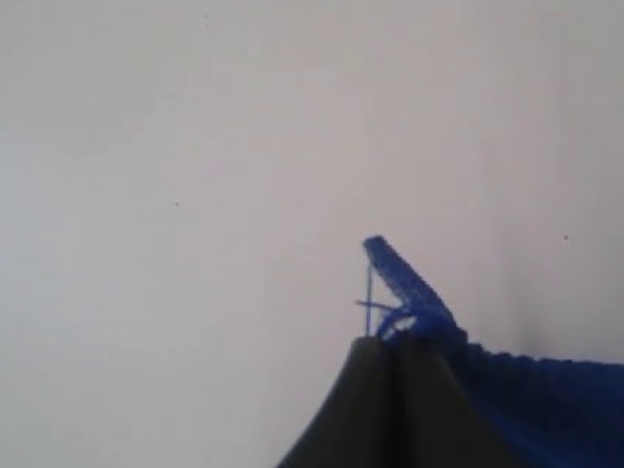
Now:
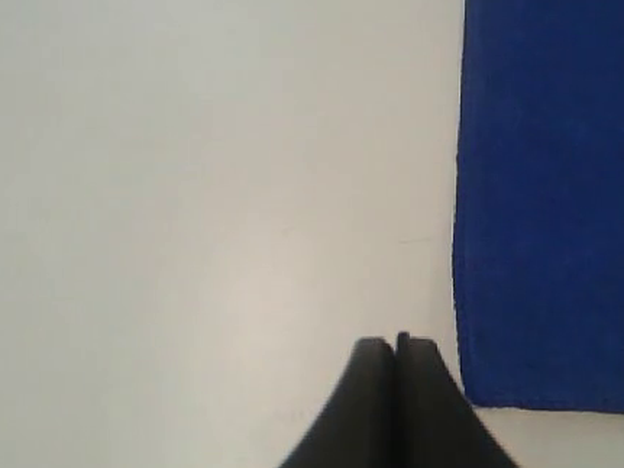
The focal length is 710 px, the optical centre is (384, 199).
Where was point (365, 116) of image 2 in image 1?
out of view
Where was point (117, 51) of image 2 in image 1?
out of view
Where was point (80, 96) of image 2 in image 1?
out of view
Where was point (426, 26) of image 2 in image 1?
out of view
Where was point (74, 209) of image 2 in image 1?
out of view
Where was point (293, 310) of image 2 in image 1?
out of view
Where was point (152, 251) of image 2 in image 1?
out of view
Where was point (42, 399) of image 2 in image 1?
out of view
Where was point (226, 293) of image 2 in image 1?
out of view
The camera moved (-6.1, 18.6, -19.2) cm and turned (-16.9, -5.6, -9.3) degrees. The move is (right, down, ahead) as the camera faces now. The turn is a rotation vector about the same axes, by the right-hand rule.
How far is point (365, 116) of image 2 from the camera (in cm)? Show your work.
Match in image 1: out of view, so can't triangulate
Depth: about 36.5 cm
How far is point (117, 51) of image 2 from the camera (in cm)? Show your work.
Match in image 1: out of view, so can't triangulate
Depth: about 39.9 cm
